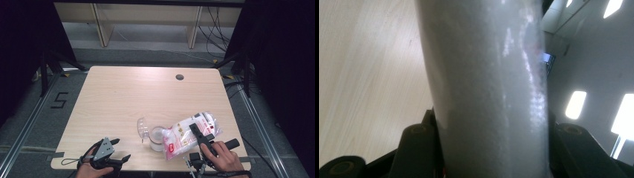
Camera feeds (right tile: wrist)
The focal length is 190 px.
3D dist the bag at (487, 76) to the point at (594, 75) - 315.2 centimetres
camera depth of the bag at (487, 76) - 5.9 centimetres
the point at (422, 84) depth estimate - 46.3 centimetres
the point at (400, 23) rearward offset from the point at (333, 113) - 6.6 centimetres
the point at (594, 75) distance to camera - 275.1 centimetres
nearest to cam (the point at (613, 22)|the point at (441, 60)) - The point at (441, 60)
